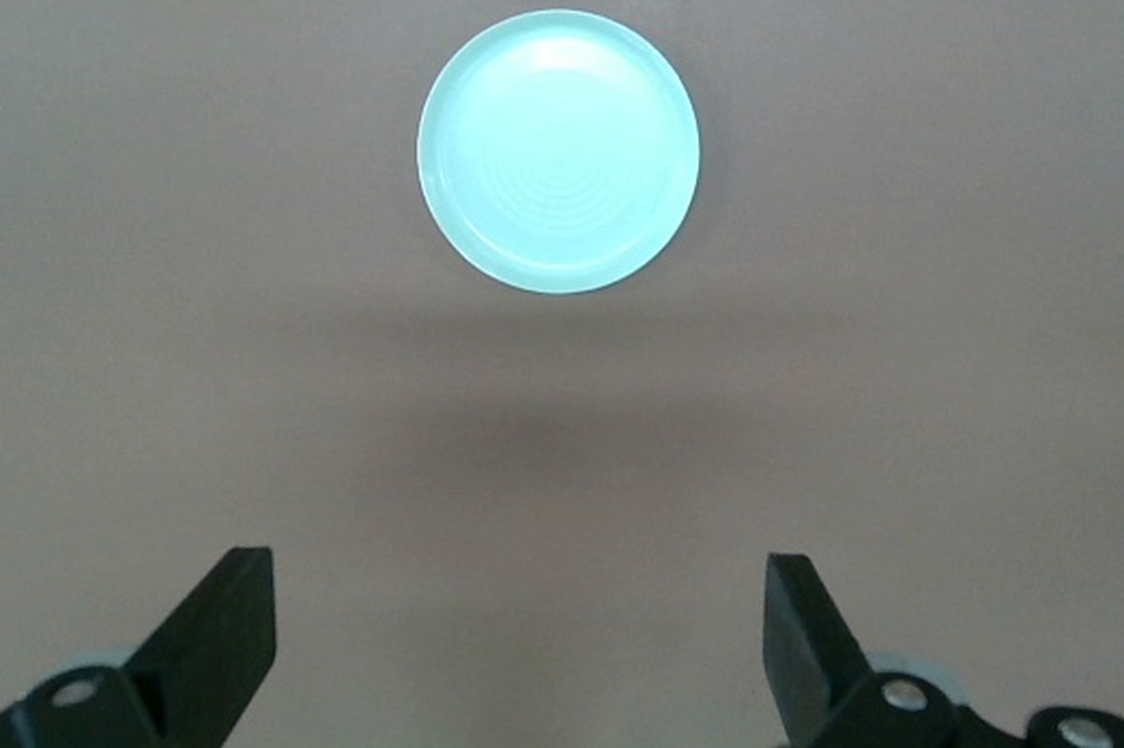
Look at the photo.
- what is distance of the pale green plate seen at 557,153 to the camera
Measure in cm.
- I'd say 55.9 cm.
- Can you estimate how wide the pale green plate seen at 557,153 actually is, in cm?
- Around 18.6 cm, I'd say.
